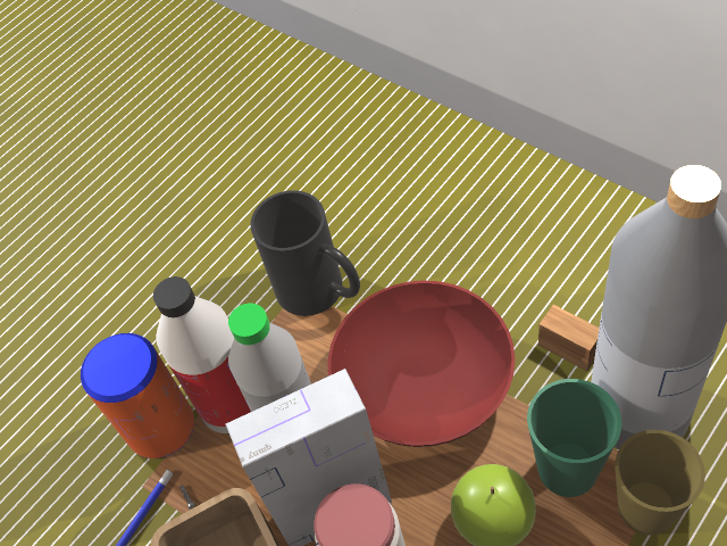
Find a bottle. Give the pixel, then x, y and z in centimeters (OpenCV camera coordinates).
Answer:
[199, 352], at (-13.2, 6.4, 75.6)

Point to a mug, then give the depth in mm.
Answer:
(306, 264), 863 mm

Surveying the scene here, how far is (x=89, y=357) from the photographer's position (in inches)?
31.08

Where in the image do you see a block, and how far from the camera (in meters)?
(568,337), 0.837 meters

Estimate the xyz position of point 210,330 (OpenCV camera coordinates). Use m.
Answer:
(-0.123, 0.046, 0.756)

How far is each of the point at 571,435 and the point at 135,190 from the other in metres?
0.554

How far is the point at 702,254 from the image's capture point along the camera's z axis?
0.598 meters

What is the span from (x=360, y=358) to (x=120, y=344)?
0.220m

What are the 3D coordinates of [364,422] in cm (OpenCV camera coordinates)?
(0.0, 10.8, 67.7)

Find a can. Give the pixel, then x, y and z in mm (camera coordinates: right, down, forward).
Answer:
(138, 395), at (-185, 100, 770)

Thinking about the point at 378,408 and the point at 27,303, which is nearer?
the point at 378,408

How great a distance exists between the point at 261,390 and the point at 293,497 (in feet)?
0.294

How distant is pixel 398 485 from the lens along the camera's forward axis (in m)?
0.819

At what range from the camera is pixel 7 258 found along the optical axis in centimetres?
102.4

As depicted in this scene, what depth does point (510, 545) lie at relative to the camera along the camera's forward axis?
74.4cm

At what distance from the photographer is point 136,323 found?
953 millimetres

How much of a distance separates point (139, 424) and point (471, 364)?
304 millimetres

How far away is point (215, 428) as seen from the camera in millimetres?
864

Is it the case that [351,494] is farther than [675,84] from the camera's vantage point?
No

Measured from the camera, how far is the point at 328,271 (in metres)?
0.895

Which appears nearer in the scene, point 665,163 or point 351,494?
point 351,494
